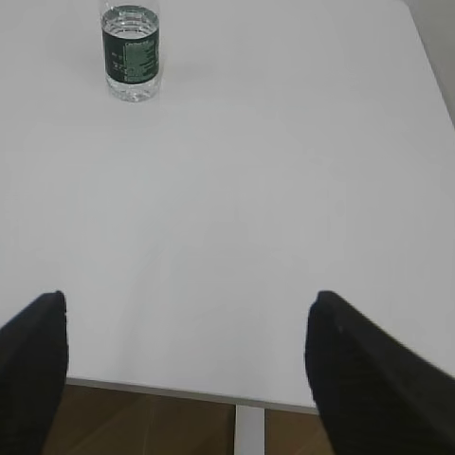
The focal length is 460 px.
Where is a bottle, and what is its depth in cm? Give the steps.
Pixel: (129, 26)
Opposite edges: (104, 51), (158, 50)
Size in the image = √((158 − 104)² + (51 − 50)²) = 54 px
Actual size ≈ 5.4 cm
Distance = focal length × actual size ÷ size in the image = 460 × 5.4 ÷ 54 = 46.0 cm
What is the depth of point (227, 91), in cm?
53.1
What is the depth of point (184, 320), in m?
0.359
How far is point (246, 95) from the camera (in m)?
0.529
